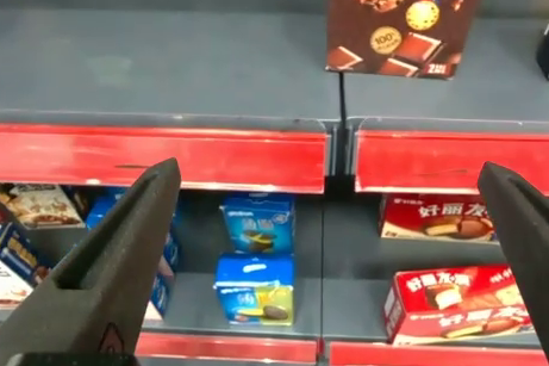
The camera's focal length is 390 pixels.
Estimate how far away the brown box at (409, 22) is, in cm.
24.8
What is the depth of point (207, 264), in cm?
62.6
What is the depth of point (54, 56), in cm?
30.3
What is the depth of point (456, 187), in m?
0.259
